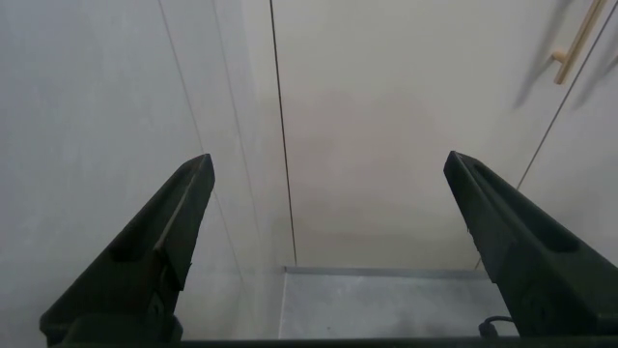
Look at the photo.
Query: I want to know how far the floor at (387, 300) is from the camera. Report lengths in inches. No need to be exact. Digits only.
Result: 30
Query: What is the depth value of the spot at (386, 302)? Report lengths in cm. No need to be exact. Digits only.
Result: 77
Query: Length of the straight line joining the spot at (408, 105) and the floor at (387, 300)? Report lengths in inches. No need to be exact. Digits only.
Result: 20
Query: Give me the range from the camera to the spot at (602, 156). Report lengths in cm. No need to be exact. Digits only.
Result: 53
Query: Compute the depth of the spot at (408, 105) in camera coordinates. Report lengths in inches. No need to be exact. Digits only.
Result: 19
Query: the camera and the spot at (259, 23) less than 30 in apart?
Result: yep
